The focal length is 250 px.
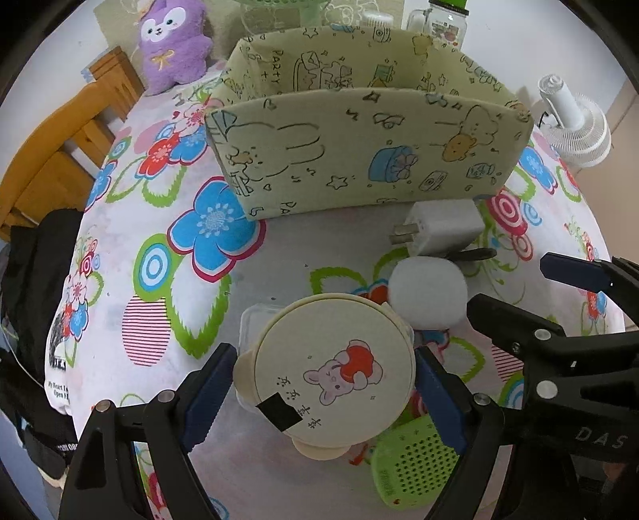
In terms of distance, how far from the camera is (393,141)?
10.9cm

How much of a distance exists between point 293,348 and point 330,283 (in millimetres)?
66

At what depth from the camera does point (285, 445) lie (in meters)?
0.127

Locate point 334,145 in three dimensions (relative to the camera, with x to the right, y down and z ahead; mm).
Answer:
(6, -67, 110)

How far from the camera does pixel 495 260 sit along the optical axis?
16.1cm

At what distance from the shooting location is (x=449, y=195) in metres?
0.160

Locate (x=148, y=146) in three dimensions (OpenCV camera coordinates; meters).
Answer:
(-0.219, -0.168, 0.218)

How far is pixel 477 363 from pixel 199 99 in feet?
1.414

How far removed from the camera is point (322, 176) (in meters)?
0.132

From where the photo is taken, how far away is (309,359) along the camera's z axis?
10.0 cm

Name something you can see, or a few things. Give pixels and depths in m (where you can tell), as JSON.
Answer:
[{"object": "purple plush", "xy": [174, 44]}, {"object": "yellow-green cartoon-print storage box", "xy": [368, 148], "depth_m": 0.113}, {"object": "white charger plug", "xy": [437, 232], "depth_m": 0.128}]

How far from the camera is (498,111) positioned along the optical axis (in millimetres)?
83

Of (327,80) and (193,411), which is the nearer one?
(193,411)

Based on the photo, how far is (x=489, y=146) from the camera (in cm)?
10.7

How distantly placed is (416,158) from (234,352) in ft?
0.462

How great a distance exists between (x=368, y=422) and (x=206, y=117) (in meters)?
0.154

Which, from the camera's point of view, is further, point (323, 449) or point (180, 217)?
point (180, 217)

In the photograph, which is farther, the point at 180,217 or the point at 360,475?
the point at 180,217
